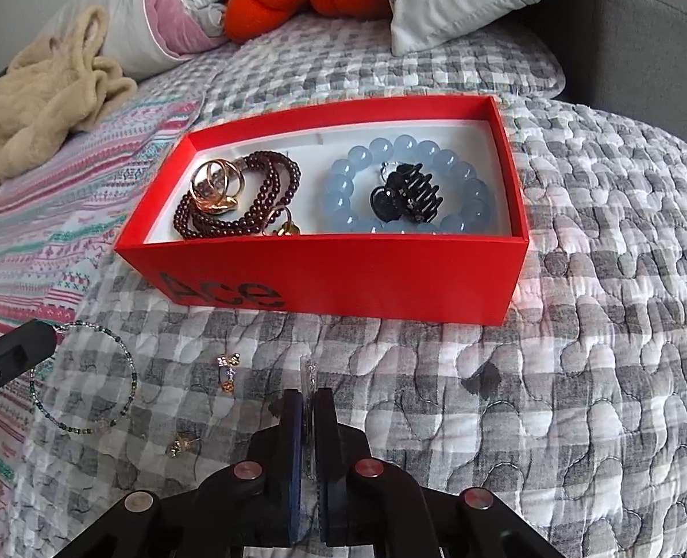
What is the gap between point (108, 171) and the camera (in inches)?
17.86

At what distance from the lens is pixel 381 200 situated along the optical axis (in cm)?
13.8

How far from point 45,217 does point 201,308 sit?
0.576 metres

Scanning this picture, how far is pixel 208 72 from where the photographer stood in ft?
2.039

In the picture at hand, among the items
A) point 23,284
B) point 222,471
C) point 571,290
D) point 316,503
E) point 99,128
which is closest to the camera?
point 222,471

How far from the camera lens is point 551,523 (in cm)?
9.1

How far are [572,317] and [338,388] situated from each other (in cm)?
11.2

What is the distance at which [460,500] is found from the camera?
6.4cm

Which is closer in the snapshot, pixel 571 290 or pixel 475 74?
pixel 571 290

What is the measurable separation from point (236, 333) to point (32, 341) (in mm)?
104

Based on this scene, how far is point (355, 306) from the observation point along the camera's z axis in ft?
0.508

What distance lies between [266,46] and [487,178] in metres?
0.539

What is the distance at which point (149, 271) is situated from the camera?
165mm

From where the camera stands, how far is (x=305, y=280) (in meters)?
0.144

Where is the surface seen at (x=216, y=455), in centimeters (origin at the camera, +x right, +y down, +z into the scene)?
(-5.6, 7.9, 13.7)

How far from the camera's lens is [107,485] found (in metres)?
0.131

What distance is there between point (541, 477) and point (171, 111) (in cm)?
63.2

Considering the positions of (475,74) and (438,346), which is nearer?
(438,346)

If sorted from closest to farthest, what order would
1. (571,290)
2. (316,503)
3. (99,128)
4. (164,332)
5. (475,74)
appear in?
(316,503), (571,290), (164,332), (475,74), (99,128)

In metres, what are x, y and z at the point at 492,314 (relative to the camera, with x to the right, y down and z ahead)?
(0.062, 0.014, 0.137)

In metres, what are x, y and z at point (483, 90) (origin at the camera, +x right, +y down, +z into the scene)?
(0.139, -0.184, 0.289)

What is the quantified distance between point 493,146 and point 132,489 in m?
0.239

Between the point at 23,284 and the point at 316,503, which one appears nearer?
the point at 316,503
